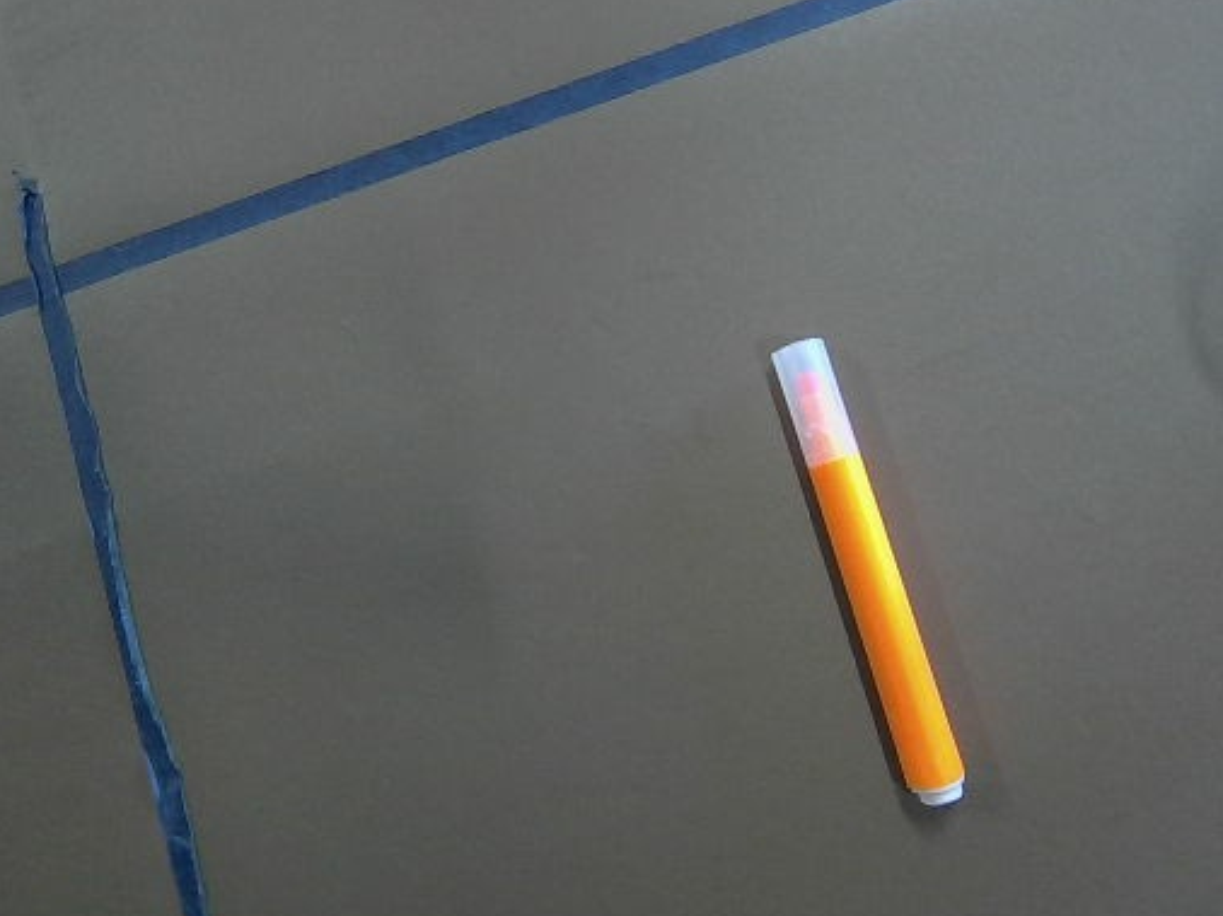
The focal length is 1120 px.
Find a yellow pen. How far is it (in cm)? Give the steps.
Position in the image: (839, 479)
Edges: (794, 343), (944, 802)
Apparent span = √((944 − 794)² + (802 − 343)²) = 483 px
True span ≈ 13.4 cm
Depth = focal length × true span ÷ apparent span = 1120 × 13.4 ÷ 483 = 31.1 cm
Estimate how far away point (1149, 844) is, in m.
0.308
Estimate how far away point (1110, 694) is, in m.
0.314
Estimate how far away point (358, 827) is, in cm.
33.4
